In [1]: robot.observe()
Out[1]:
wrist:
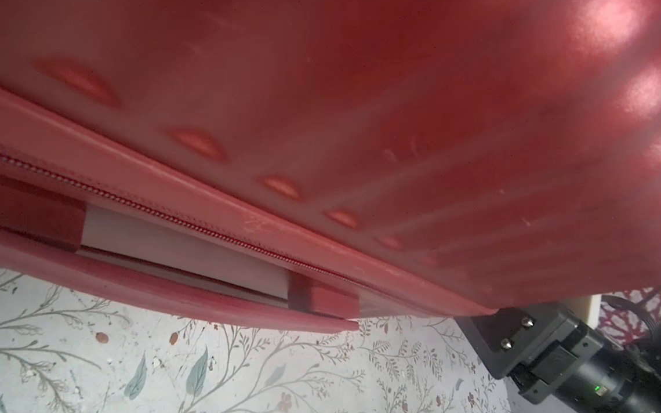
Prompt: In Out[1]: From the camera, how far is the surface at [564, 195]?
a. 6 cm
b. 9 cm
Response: b. 9 cm

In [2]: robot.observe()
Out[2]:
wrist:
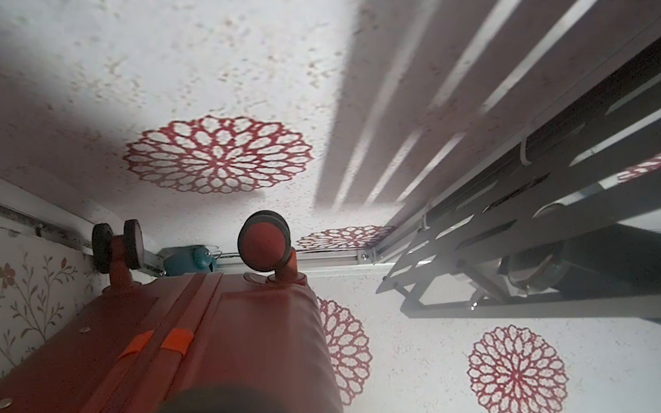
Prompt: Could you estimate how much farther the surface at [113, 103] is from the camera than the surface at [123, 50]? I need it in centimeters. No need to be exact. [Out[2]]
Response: 4 cm

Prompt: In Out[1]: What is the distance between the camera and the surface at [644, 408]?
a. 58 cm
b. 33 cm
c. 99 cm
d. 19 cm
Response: b. 33 cm

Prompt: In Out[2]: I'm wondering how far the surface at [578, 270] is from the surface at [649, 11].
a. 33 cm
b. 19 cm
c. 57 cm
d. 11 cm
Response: d. 11 cm

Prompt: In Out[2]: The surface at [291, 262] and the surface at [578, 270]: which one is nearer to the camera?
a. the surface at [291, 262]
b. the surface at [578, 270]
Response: b. the surface at [578, 270]

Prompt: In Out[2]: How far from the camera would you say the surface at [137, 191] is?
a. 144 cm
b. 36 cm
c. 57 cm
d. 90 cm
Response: b. 36 cm

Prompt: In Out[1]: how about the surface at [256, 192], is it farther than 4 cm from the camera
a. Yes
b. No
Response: a. Yes

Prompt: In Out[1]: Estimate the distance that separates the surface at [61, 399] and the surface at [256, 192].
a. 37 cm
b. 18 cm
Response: b. 18 cm

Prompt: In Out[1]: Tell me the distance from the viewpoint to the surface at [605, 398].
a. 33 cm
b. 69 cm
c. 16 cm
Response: a. 33 cm

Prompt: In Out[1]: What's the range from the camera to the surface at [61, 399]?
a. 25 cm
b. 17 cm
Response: b. 17 cm

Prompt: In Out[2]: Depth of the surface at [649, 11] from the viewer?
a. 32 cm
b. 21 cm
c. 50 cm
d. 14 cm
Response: b. 21 cm

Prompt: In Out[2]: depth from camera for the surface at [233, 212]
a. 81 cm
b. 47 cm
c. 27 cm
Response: b. 47 cm

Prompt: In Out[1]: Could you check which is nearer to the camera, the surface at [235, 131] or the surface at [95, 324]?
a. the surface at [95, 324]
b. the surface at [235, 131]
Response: b. the surface at [235, 131]

